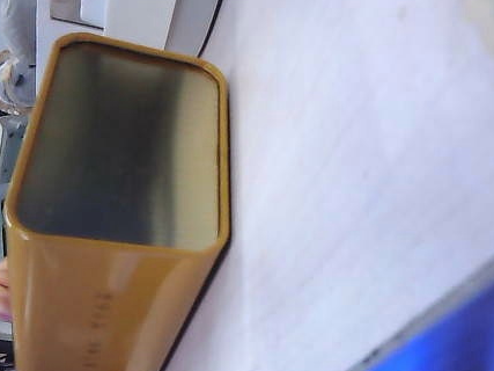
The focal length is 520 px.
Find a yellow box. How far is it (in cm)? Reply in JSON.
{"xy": [117, 204], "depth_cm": 14.8}
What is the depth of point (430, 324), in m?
0.061
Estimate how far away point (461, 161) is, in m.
0.059
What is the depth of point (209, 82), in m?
0.191
